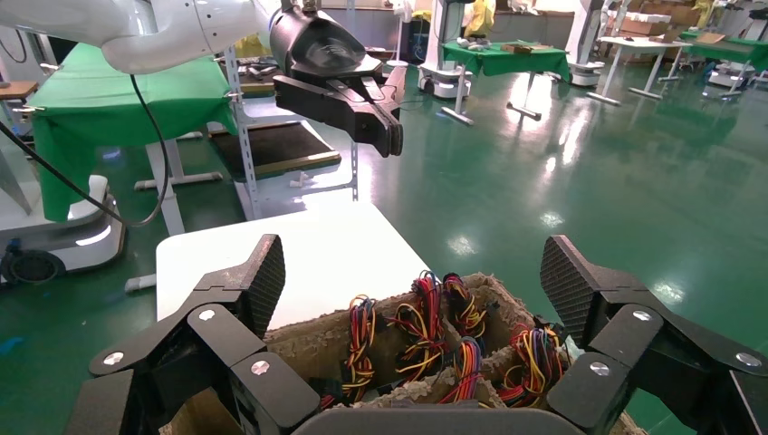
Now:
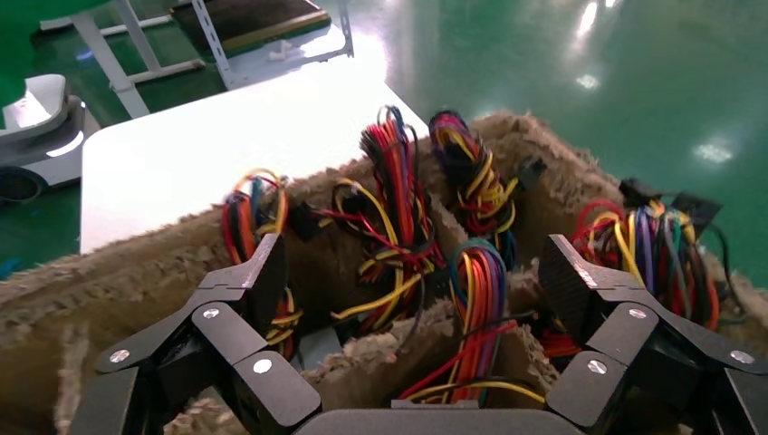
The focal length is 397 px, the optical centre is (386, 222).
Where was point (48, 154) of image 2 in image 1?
[77, 243]
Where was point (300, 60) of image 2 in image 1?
[314, 189]
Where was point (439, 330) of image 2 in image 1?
[447, 382]
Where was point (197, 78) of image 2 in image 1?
[214, 188]
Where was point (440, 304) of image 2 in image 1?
[448, 368]
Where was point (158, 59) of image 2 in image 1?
[183, 168]
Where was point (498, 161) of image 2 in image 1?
[476, 299]
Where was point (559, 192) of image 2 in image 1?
[506, 318]
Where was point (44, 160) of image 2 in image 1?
[71, 248]
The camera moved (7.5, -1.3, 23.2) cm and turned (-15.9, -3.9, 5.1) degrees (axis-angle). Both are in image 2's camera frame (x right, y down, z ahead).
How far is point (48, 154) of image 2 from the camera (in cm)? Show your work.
In image 1: (77, 243)
Lens distortion: small
Corrected for the turn = (77, 243) rotated by (15.9, 3.9, -5.1) degrees = (112, 159)
Disparity in x = 112 − 48 = 64 px
Pixels from centre = 112 − 386 = -274 px
Depth = (focal length × move right − pixels from centre × move ahead) / disparity = (397 × 7.5 − (-274) × 23.2) / 64 = (2977.5 − (-6356.8)) / 64 = 9334.3 / 64 = 145.8 cm
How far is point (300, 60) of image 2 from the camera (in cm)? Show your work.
In image 1: (314, 189)
Lens distortion: small
Corrected for the turn = (314, 189) rotated by (15.9, 3.9, -5.1) degrees = (330, 79)
Disparity in x = 330 − 300 = 30 px
Pixels from centre = 330 − 386 = -56 px
Depth = (focal length × move right − pixels from centre × move ahead) / disparity = (397 × 7.5 − (-56) × 23.2) / 30 = (2977.5 − (-1299.2)) / 30 = 4276.7 / 30 = 142.6 cm
